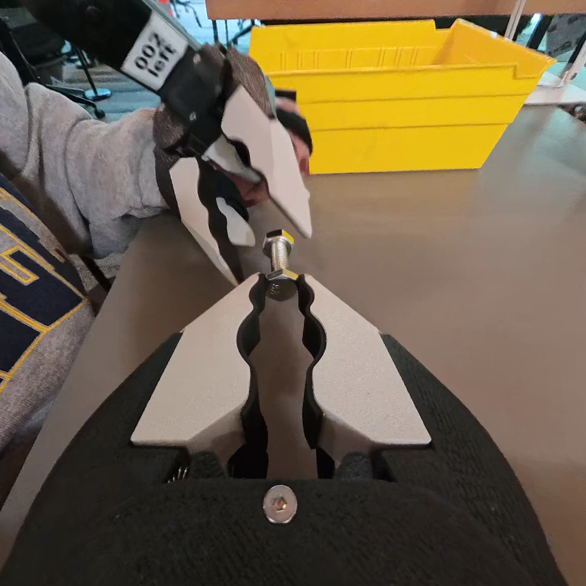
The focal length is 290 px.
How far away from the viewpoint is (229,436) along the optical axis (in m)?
0.068

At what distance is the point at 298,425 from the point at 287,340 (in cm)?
5.8

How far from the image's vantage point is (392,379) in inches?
3.11

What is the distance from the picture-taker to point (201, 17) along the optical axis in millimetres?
4180

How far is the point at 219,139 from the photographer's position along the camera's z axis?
0.208m

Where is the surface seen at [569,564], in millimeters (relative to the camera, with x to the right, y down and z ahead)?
(123, 121, 130)

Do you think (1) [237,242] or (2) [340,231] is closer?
(1) [237,242]

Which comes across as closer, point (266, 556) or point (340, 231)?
point (266, 556)

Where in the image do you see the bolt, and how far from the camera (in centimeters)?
[279, 255], 15.8 centimeters

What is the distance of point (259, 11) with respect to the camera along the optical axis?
571mm

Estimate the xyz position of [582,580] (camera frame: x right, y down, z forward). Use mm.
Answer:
(125, 125, 126)

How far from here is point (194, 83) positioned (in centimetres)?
19.5

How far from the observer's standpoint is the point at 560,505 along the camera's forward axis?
0.472ft

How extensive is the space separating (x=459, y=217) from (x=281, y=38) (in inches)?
13.29

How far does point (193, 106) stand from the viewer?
19.4cm

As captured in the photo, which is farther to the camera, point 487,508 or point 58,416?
point 58,416

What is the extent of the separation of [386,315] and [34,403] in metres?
0.250

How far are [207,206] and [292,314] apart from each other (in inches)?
3.75
